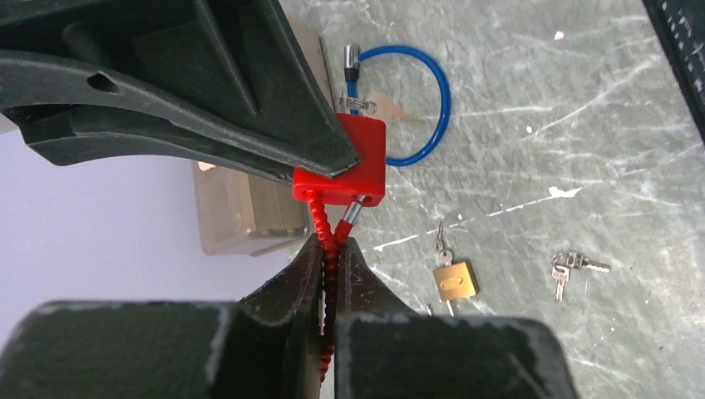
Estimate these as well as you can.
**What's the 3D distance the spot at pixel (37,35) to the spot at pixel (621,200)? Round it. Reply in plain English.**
The estimated distance from the spot at pixel (621,200) to the spot at pixel (37,35) is 45 cm.

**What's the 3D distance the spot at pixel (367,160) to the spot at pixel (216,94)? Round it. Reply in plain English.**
The estimated distance from the spot at pixel (216,94) to the spot at pixel (367,160) is 6 cm.

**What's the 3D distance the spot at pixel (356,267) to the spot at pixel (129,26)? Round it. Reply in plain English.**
The estimated distance from the spot at pixel (129,26) to the spot at pixel (356,267) is 11 cm.

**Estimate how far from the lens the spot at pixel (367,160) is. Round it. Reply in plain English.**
The spot at pixel (367,160) is at a depth of 13 cm.

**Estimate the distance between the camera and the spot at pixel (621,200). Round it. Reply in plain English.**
The estimated depth of the spot at pixel (621,200) from the camera is 36 cm.

